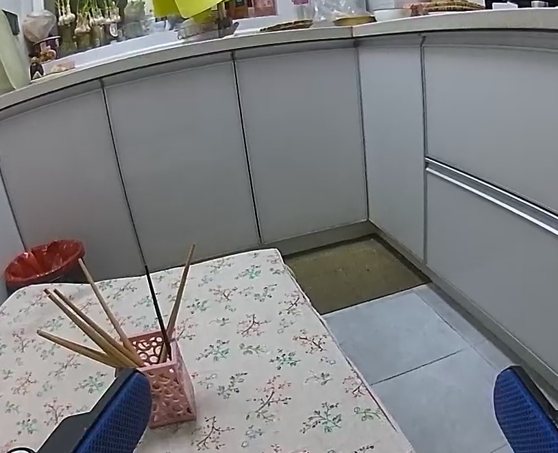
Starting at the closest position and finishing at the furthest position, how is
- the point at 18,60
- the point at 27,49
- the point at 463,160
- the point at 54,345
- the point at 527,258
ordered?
the point at 54,345 < the point at 527,258 < the point at 463,160 < the point at 18,60 < the point at 27,49

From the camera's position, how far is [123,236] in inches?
51.01

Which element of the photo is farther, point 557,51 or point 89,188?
point 89,188

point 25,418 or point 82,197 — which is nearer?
point 25,418

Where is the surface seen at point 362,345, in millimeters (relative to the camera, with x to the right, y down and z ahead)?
(208, 299, 1018)

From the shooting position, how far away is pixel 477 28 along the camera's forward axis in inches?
27.25

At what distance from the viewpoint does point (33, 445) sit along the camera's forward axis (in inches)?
17.60

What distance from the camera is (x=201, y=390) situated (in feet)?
1.73

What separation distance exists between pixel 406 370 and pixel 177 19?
5.205ft

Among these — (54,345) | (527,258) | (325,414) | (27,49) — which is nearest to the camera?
(325,414)

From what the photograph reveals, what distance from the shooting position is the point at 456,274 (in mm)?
1019

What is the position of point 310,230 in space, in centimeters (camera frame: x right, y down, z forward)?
(10.8, 1.4, 147.0)

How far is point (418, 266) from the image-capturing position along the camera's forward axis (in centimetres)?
124.8

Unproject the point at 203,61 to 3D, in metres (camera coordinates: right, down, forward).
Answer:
(-0.231, -0.488, 1.174)

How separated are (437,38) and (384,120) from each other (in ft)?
1.27

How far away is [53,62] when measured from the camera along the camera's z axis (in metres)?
1.47

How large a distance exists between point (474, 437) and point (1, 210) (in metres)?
1.37

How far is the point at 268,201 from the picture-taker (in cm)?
138.6

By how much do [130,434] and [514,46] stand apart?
2.645ft

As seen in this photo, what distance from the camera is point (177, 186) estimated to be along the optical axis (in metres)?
1.29

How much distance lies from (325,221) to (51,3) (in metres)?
1.55

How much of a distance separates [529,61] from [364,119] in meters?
0.75

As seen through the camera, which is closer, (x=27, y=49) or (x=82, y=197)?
(x=82, y=197)
